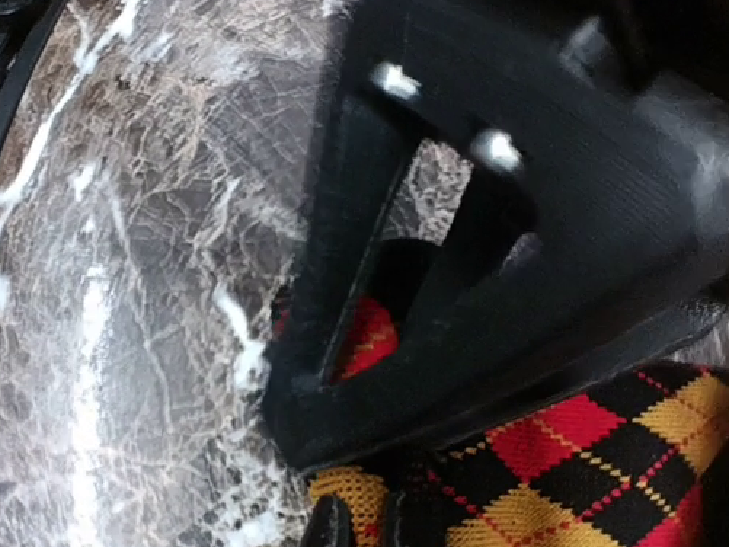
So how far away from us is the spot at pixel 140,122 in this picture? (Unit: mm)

142 millimetres

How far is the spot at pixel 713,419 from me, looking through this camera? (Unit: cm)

13.5 centimetres

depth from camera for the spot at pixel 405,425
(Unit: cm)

6.7 centimetres

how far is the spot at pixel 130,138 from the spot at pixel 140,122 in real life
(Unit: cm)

0.7 centimetres

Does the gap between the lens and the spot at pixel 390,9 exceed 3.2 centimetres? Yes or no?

Yes

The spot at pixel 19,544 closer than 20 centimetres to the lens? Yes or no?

Yes

